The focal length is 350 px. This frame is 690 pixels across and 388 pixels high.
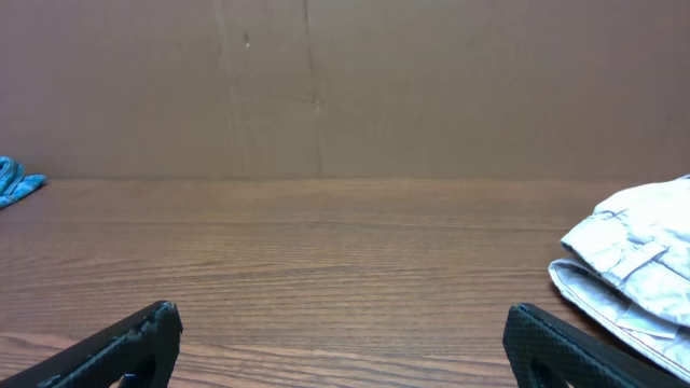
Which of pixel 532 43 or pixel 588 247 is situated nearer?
pixel 588 247

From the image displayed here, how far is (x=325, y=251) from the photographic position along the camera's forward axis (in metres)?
0.439

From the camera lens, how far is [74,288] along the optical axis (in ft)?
1.304

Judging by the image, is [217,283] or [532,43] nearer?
[217,283]

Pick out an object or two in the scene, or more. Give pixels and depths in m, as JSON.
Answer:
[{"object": "brown cardboard wall", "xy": [345, 86], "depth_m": 0.569}]

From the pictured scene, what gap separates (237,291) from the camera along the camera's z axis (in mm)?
380

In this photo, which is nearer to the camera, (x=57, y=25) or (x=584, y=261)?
(x=584, y=261)

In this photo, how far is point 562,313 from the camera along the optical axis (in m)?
0.329

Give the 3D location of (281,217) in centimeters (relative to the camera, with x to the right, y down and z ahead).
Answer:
(-9.0, 3.7, 52.4)

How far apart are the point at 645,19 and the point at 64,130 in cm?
98.2

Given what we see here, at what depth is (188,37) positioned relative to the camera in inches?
21.87

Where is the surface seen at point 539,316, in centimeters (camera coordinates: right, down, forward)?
(4.6, 2.9, 8.1)

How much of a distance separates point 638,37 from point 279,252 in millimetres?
592

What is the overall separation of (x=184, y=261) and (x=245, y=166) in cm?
25.6

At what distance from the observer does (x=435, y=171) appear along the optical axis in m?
0.617

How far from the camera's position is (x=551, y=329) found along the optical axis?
7.6 cm

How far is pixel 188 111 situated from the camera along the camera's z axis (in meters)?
0.614

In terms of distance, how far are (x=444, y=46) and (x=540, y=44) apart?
14.0 centimetres
